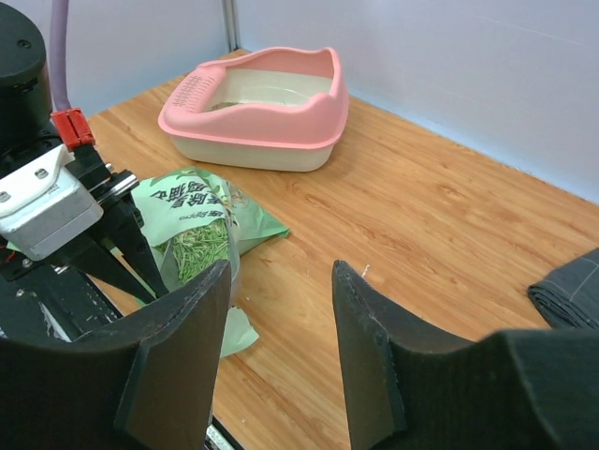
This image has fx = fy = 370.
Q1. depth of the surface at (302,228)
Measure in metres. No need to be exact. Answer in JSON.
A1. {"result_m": 0.63}

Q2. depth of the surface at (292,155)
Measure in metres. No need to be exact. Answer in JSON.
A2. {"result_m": 0.66}

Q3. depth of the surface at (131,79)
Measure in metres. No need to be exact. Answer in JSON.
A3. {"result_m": 0.94}

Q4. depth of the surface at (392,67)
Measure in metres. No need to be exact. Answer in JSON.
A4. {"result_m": 0.82}

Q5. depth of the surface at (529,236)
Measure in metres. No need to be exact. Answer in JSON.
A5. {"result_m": 0.62}

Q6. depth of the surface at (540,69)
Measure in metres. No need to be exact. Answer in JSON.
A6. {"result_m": 0.63}

